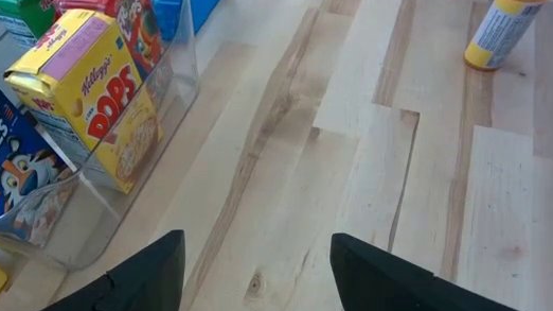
Is the yellow-capped bottle within a radius of 6 in around the gripper fingertips?
Answer: no
How far to go forward till I'm level with the yellow box seen at 74,81 in inches? Digits only.
Answer: 5
How far must the arm move sideways so the gripper is aligned with the yellow box seen at 74,81 in inches? Digits only. Positive means right.
Answer: -4
